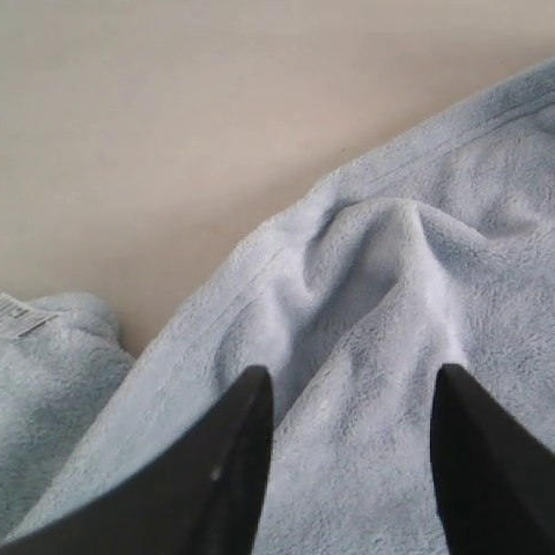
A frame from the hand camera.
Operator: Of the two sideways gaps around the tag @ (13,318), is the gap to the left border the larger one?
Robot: No.
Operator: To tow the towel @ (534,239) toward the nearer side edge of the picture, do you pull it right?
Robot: Yes.
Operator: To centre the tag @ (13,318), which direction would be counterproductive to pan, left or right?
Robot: Right.
